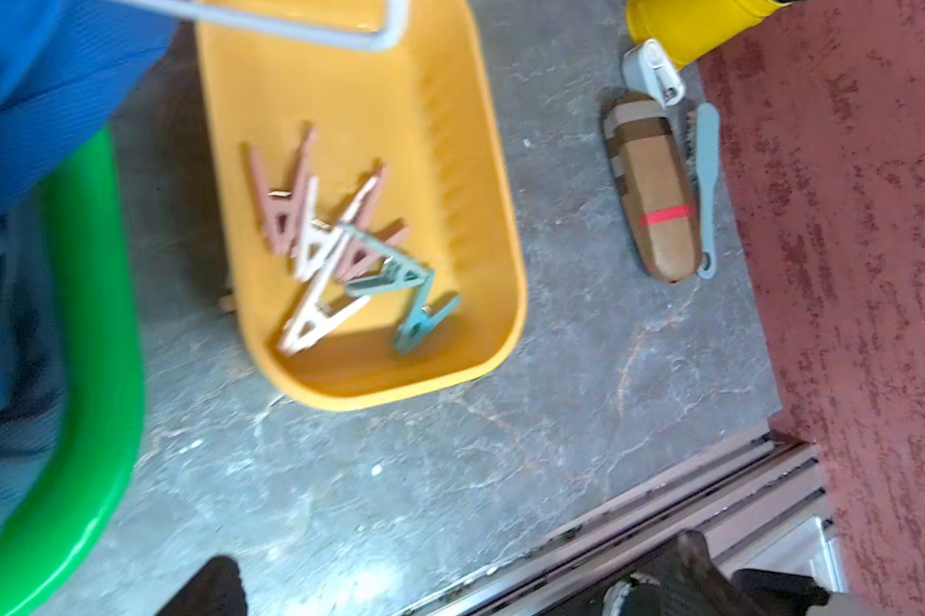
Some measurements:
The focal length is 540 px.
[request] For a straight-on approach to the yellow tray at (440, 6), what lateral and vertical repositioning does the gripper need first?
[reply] The offset is 0.8 cm left and 7.5 cm up.
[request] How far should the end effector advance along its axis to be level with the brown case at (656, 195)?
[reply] 37.6 cm or so.
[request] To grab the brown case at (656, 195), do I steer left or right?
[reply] Hmm, right.
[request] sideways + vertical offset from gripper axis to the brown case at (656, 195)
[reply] The sideways and vertical offset from the gripper's axis to the brown case at (656, 195) is 17.3 cm right and 6.5 cm down.
